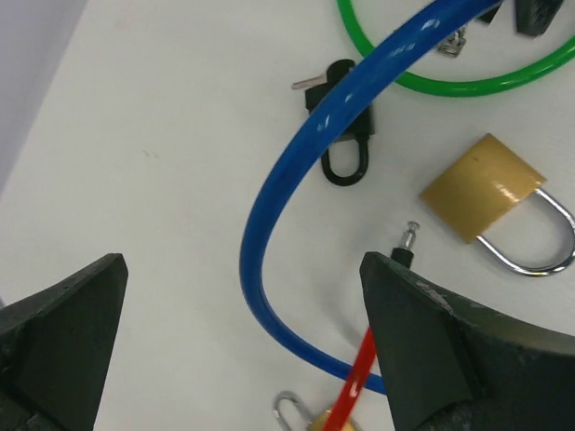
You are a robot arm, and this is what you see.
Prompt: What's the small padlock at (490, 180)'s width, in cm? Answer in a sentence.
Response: A grasp on the small padlock at (490, 180) requires a jaw opening of about 6.0 cm.

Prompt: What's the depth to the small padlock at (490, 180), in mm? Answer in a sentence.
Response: The depth of the small padlock at (490, 180) is 283 mm.

